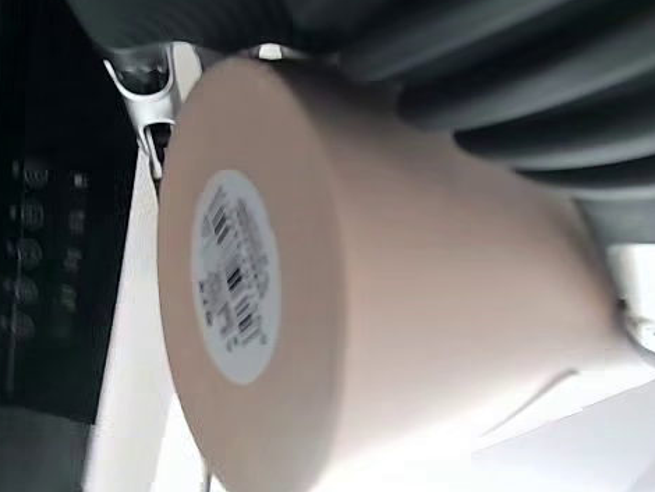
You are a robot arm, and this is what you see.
1. Give me the range from the camera to pixel 461,396.
3.2 in
2. What is the depth value of pixel 375,50?
2.4 in
3. Under 8 in from the camera, pixel 538,246? Answer yes or no.
yes
4. Which one's further back, pixel 381,420 or pixel 563,247?
pixel 563,247
5. I'd like the distance from the camera to pixel 403,448.
3.0 in
6. Depth to pixel 475,283, please.
3.2 in
